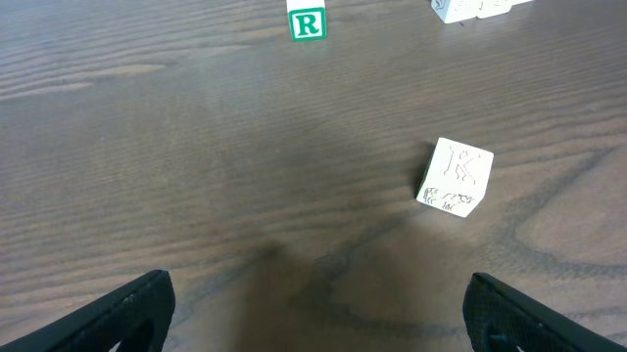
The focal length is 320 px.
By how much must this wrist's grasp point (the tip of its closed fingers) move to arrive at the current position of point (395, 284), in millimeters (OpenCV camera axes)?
(44, 26, 79)

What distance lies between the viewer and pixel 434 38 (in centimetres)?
26.6

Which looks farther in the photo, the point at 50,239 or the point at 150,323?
the point at 50,239

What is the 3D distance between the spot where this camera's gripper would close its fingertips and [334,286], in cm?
8.6

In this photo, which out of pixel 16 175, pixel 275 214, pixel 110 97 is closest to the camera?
pixel 275 214

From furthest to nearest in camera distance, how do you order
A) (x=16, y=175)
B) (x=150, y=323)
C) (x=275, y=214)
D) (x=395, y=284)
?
1. (x=16, y=175)
2. (x=275, y=214)
3. (x=395, y=284)
4. (x=150, y=323)

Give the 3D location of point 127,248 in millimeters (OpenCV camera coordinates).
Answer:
(-116, 45, 195)

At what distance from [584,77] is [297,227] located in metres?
0.24

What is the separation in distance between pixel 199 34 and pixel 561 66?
30.2cm

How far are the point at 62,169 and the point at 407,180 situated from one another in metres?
0.24

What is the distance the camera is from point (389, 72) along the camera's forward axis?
0.25 meters

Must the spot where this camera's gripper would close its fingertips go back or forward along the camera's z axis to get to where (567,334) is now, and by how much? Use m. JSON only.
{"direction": "back", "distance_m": 0.036}

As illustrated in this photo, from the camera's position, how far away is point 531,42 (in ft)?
0.84

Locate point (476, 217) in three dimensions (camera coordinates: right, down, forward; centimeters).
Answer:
(9.6, 2.5, 18.9)

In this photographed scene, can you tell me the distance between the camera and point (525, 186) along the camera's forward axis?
19.7 cm

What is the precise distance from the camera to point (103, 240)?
199 mm

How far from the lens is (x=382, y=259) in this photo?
0.595 feet

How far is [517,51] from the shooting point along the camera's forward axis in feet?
0.83

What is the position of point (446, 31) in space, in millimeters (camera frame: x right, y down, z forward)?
(110, -123, 269)

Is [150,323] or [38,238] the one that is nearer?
[150,323]

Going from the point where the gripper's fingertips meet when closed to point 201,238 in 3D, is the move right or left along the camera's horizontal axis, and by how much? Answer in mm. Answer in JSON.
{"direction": "left", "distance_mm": 70}

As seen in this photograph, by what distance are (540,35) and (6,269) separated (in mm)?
418

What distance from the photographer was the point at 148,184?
216 millimetres

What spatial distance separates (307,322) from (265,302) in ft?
0.08

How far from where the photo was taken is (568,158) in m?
0.20

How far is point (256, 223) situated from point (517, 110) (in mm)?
199

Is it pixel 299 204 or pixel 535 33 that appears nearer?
pixel 299 204
